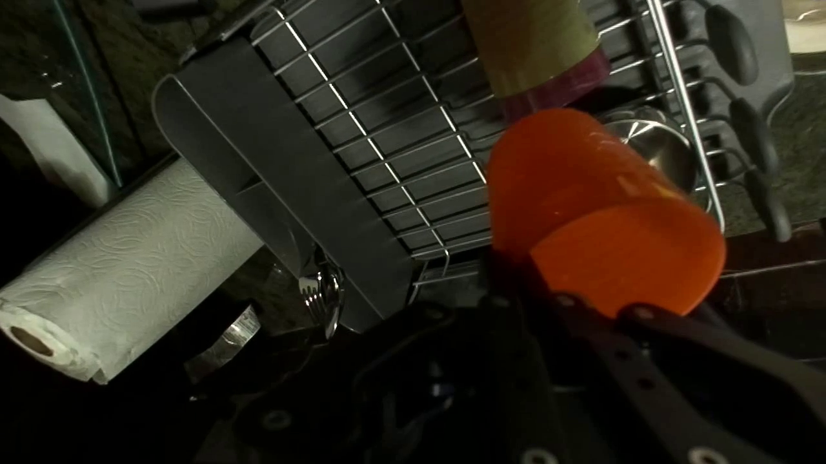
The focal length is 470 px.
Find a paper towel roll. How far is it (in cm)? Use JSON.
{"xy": [99, 300], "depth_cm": 42.8}
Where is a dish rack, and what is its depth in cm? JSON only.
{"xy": [371, 60], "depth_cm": 41.2}
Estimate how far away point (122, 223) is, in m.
0.473
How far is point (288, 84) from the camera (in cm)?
45.3
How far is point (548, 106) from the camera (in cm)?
30.9
